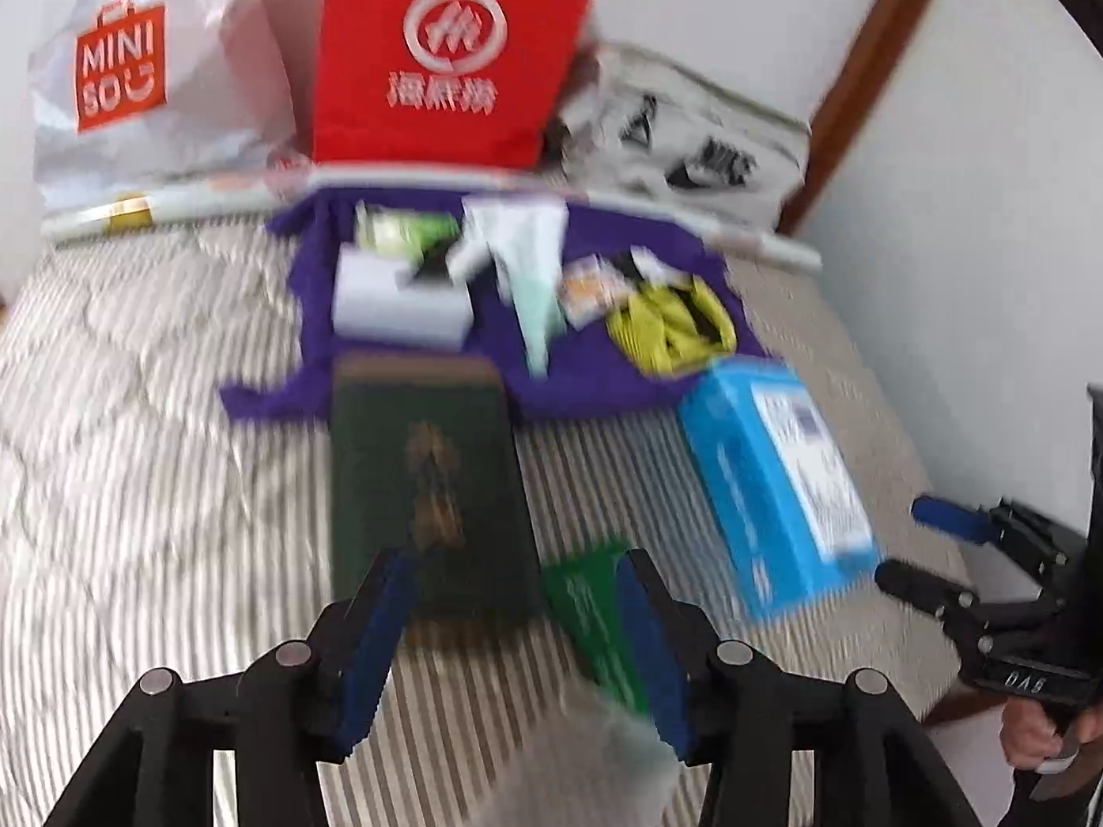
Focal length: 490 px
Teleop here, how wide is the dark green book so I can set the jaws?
Around 7.5 cm.
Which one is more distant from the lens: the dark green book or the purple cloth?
The purple cloth.
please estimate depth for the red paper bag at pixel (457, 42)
Around 30.9 cm.
